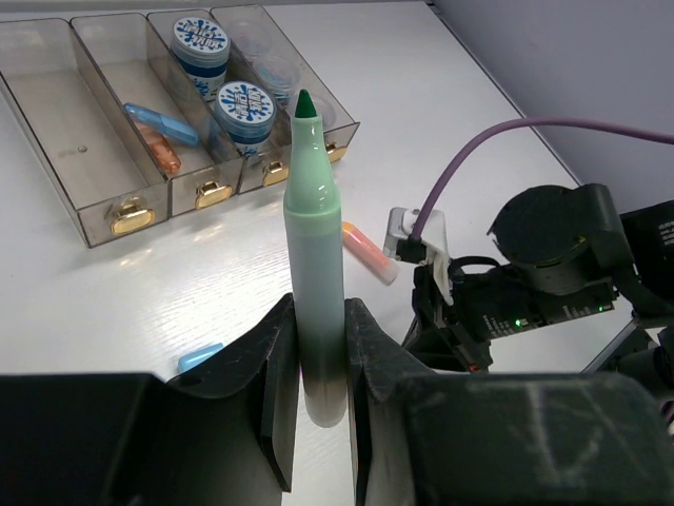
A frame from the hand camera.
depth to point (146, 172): 41.3 centimetres.
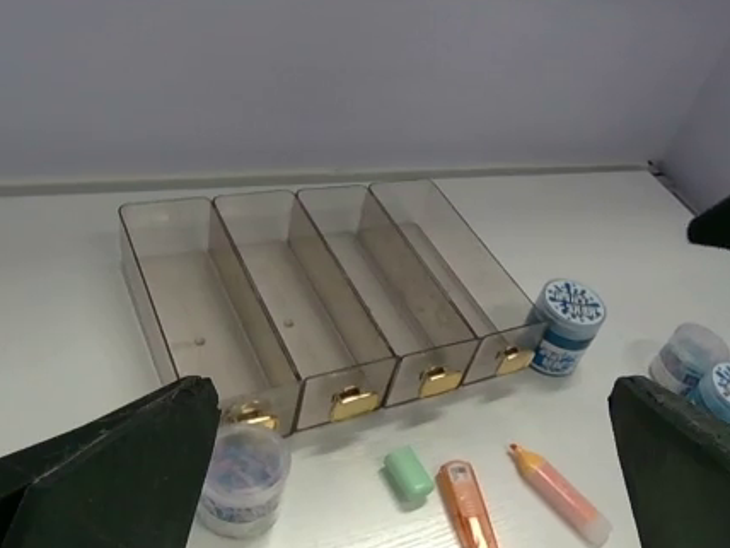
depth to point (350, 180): 82.5 centimetres.
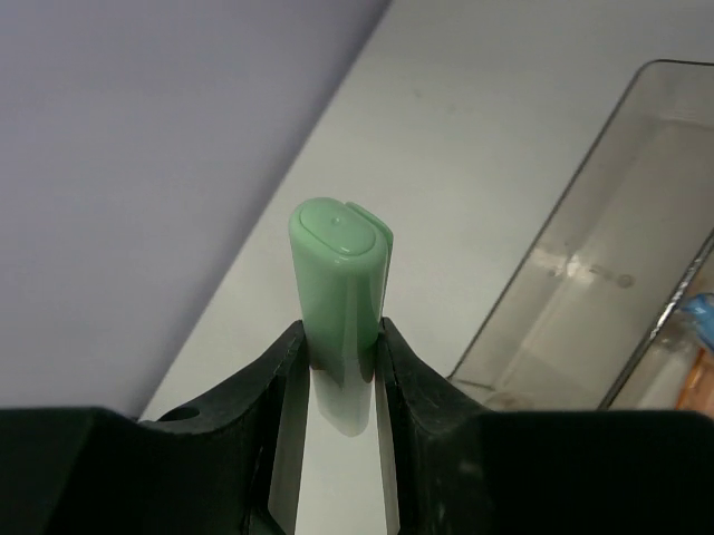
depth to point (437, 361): 34.4 centimetres.
